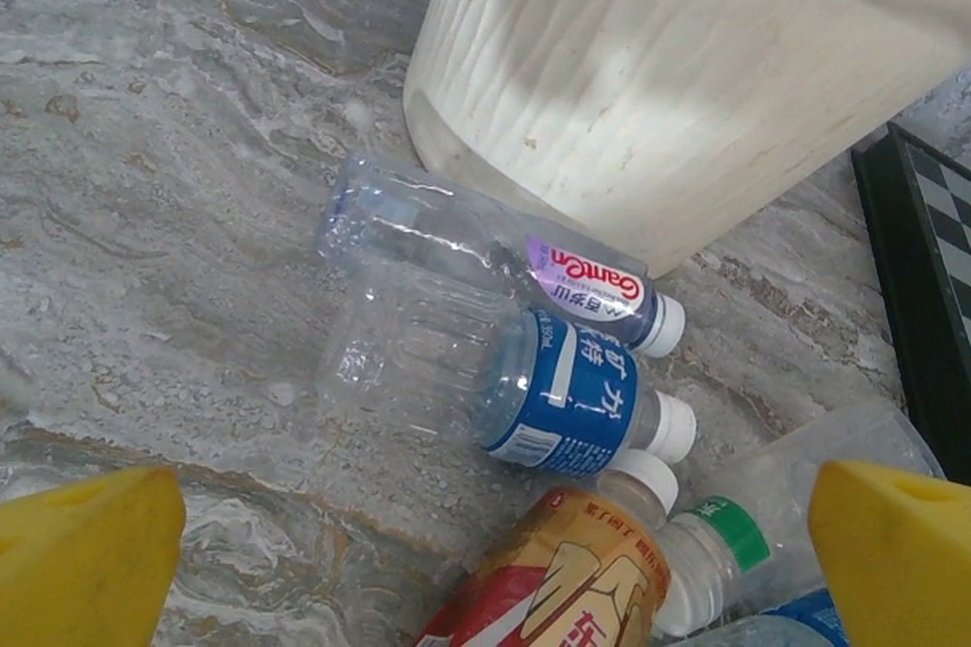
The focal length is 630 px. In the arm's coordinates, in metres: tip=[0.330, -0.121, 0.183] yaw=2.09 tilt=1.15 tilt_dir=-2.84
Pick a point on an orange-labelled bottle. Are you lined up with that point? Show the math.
Orange-labelled bottle: at (548, 591)
Going straight down, the gripper lands at: (284, 631)
Gap right in the image ≈ 0.072 m
Gap up in the image ≈ 0.009 m
Image right, in the arm's axes = (cos(yaw), sin(yaw)) = (cos(2.09), sin(2.09)) = (-0.496, 0.868)
Image up, in the arm's axes = (-sin(yaw), cos(yaw)) = (-0.868, -0.496)
Move = gap right × image right + gap up × image up = 0.072 × (-0.496, 0.868) + 0.009 × (-0.868, -0.496) = (-0.044, 0.058) m
Target = tip + move = (0.330, -0.121) + (-0.044, 0.058) = (0.286, -0.063) m
Length of the move = √((-0.044)² + 0.058²) = 0.073 m
Lined up (within 0.02 m)? 0.073 ≥ 0.02, so no
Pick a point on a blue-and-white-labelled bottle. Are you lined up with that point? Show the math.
Blue-and-white-labelled bottle: at (556, 400)
Going straight down, the gripper lands at: (284, 631)
Gap right in the image ≈ 0.076 m
Gap up in the image ≈ 0.075 m
Image right, in the arm's axes = (cos(yaw), sin(yaw)) = (cos(2.09), sin(2.09)) = (-0.496, 0.868)
Image up, in the arm's axes = (-sin(yaw), cos(yaw)) = (-0.868, -0.496)
Move = gap right × image right + gap up × image up = 0.076 × (-0.496, 0.868) + 0.075 × (-0.868, -0.496) = (-0.103, 0.029) m
Target = tip + move = (0.330, -0.121) + (-0.103, 0.029) = (0.227, -0.092) m
Length of the move = √((-0.103)² + 0.029²) = 0.107 m
Lined up (within 0.02 m)? 0.107 ≥ 0.02, so no
